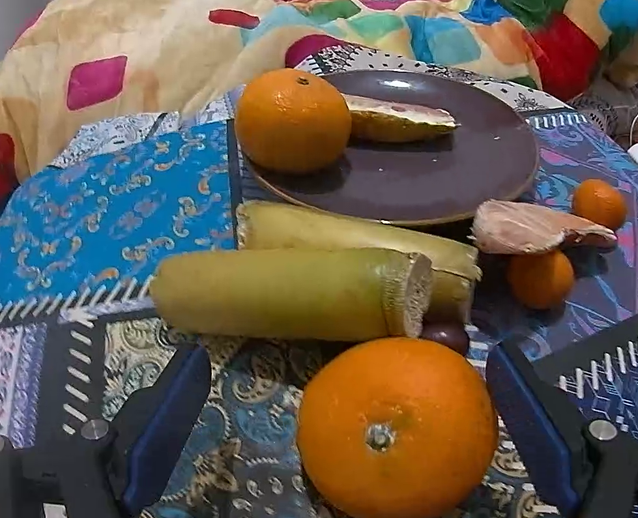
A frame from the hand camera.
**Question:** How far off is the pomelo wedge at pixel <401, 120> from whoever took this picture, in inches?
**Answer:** 9.5

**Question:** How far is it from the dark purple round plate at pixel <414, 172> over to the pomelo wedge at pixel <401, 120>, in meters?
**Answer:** 0.036

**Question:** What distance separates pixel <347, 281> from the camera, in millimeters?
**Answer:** 130

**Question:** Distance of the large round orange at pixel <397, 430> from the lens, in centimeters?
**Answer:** 9.9

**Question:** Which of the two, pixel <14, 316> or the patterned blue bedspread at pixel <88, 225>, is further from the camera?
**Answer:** patterned blue bedspread at pixel <88, 225>

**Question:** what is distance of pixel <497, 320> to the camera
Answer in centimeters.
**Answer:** 17.2

